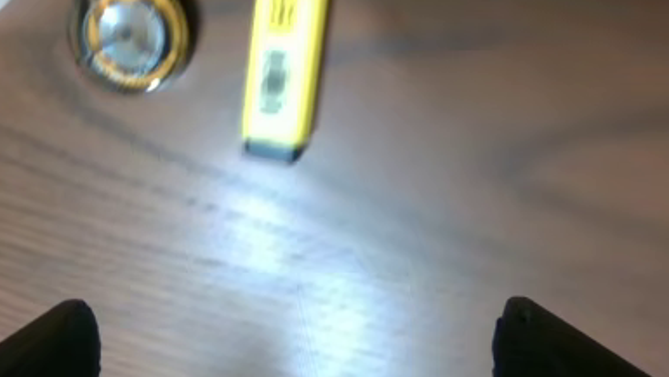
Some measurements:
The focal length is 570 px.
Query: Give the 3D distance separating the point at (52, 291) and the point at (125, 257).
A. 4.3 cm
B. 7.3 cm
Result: A. 4.3 cm
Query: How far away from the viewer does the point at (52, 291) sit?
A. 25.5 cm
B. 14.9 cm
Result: A. 25.5 cm
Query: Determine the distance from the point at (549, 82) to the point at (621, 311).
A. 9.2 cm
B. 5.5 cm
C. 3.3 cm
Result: A. 9.2 cm
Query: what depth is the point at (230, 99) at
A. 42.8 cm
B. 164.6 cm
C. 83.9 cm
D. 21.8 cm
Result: D. 21.8 cm
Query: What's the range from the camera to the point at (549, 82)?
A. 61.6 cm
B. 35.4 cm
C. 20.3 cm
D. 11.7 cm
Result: C. 20.3 cm
